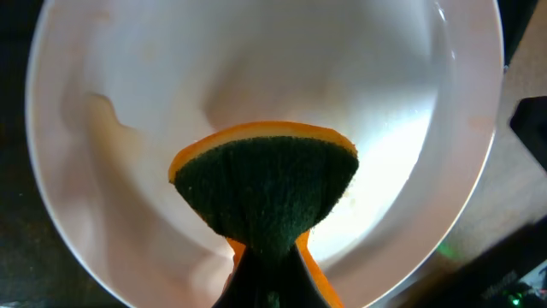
lens-to-plate at (128, 128) distance: 11 cm
the sponge at (266, 185) vs the spot at (176, 62) nearer: the sponge at (266, 185)
estimated depth of the spot at (507, 271): 27 cm
farthest of the spot at (460, 231) and the spot at (193, 219): the spot at (460, 231)
